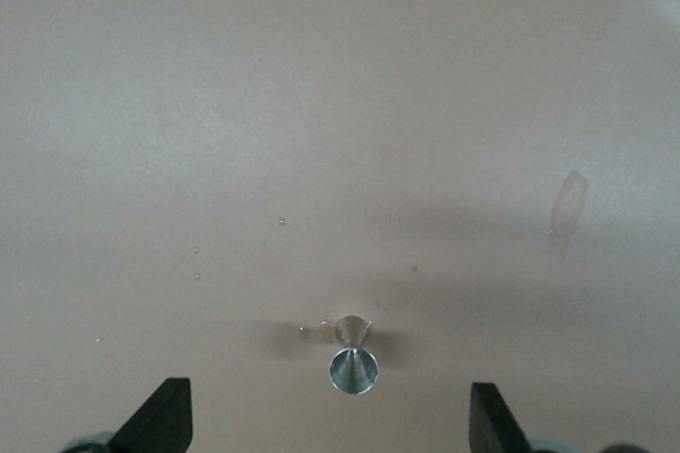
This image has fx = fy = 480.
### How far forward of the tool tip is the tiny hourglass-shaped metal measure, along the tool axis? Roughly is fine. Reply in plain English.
Something like 30cm.

